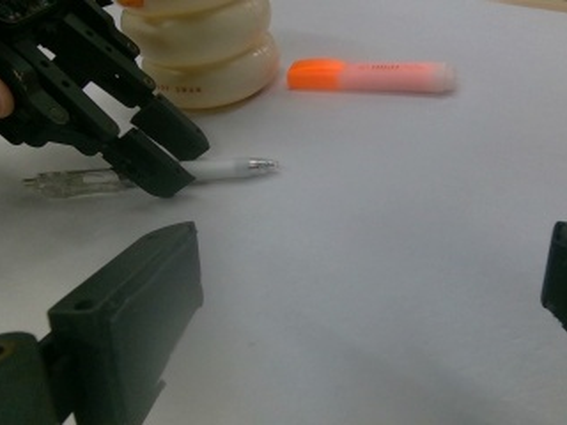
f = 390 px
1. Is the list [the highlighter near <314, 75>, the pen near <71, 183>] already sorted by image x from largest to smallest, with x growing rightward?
yes
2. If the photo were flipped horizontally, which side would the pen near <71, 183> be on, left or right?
right
